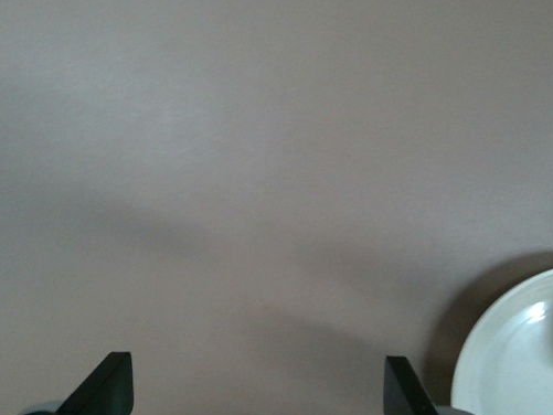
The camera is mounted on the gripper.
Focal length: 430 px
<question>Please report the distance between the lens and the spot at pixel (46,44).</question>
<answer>around 31.8 centimeters</answer>
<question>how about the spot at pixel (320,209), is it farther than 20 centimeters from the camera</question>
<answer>yes</answer>
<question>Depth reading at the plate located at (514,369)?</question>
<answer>around 31.3 centimeters</answer>
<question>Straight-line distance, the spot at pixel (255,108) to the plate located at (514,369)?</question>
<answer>around 27.5 centimeters</answer>
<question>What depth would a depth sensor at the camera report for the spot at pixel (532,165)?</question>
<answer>around 31.3 centimeters</answer>
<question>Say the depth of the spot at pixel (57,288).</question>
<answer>around 32.6 centimeters</answer>
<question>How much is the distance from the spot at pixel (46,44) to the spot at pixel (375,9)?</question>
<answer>around 24.3 centimeters</answer>
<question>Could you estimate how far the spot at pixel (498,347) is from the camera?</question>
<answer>around 31.1 centimeters</answer>
